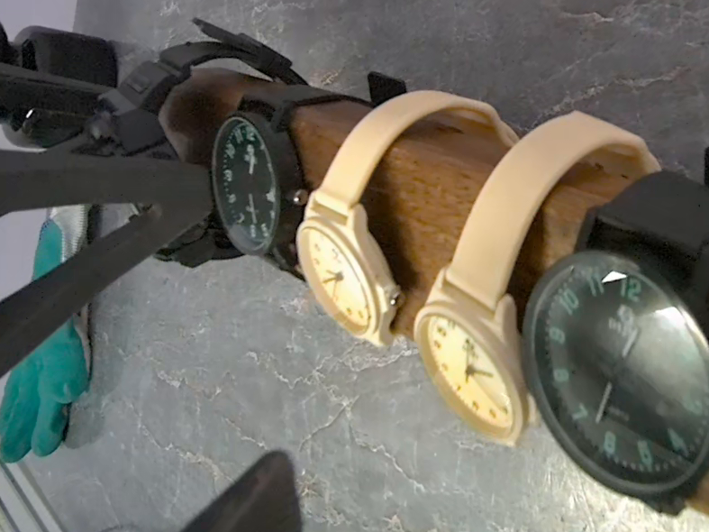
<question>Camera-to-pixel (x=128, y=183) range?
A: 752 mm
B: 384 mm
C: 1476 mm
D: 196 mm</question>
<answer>D</answer>
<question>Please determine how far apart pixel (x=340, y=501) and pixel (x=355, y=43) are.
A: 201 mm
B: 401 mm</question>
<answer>A</answer>
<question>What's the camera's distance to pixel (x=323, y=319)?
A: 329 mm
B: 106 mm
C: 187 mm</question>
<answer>A</answer>
